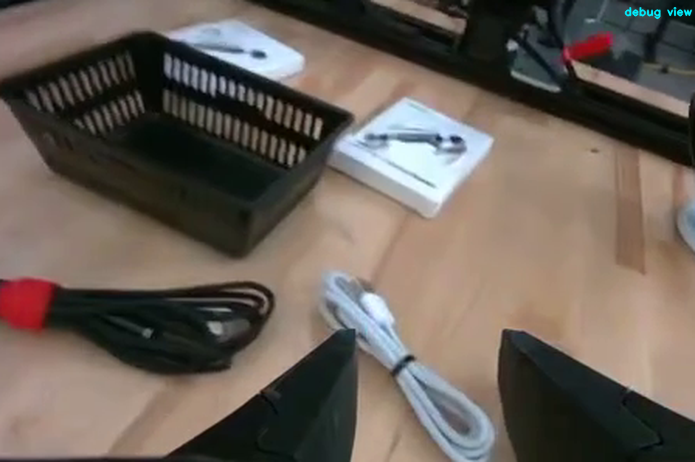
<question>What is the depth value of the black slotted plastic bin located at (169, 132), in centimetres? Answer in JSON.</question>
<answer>{"result_cm": 33.4}</answer>
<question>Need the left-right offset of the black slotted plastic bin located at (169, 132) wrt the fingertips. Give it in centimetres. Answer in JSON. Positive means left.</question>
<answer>{"left_cm": 15.7}</answer>
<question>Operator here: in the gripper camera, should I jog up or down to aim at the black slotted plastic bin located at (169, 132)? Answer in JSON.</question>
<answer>{"result": "up"}</answer>
